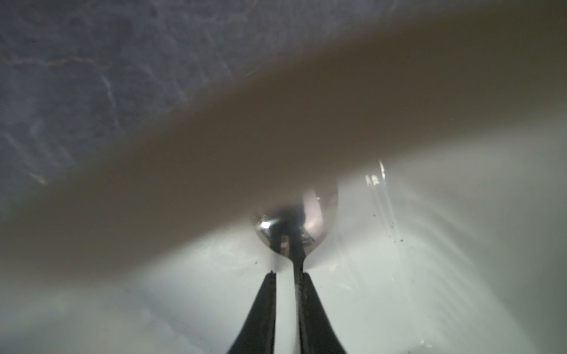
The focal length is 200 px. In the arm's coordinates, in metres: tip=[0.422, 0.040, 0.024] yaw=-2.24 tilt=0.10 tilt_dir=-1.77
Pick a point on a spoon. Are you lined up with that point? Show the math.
Spoon: at (292, 226)
Spot straight below the gripper: (282, 265)
Offset right in the picture ~ 0.005 m
Offset up in the picture ~ 0.023 m
Picture right, in the arm's axes = (cos(yaw), sin(yaw)) = (cos(-2.24), sin(-2.24)) = (-0.620, -0.784)
Picture up, in the arm's axes = (-sin(yaw), cos(yaw)) = (0.784, -0.620)
Move = offset right * picture right + offset up * picture up = 0.005 * (-0.620, -0.784) + 0.023 * (0.784, -0.620) = (0.015, -0.018) m
Target = tip + move = (0.422, 0.040) + (0.015, -0.018) = (0.437, 0.022) m
Distance to move = sqrt(0.015**2 + (-0.018)**2) = 0.023 m
Lined up (within 0.02 m)? 0.023 >= 0.02, so no
